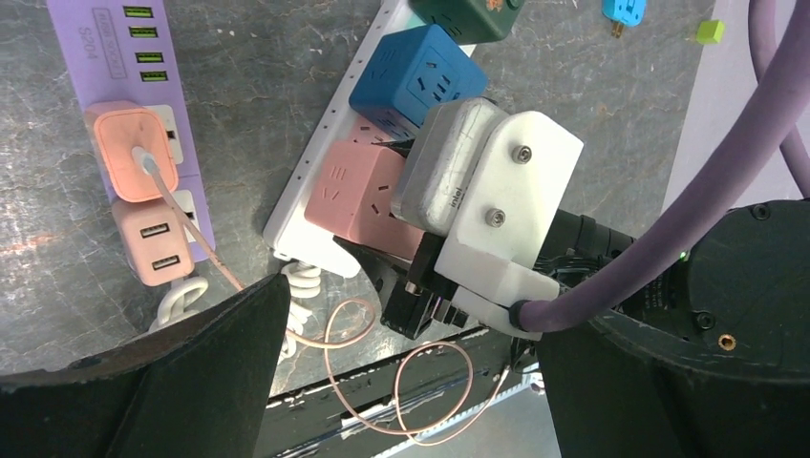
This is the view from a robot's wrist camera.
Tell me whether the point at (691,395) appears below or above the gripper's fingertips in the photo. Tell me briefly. The point at (691,395) appears below the gripper's fingertips in the photo.
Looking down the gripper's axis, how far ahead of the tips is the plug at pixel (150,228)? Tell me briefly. 1.9 in.
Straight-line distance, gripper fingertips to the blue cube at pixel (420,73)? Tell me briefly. About 6.1 in straight-line.
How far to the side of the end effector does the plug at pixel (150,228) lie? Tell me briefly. 5.0 in left, approximately.
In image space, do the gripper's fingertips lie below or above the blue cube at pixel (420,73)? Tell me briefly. In the photo, the gripper's fingertips are below the blue cube at pixel (420,73).
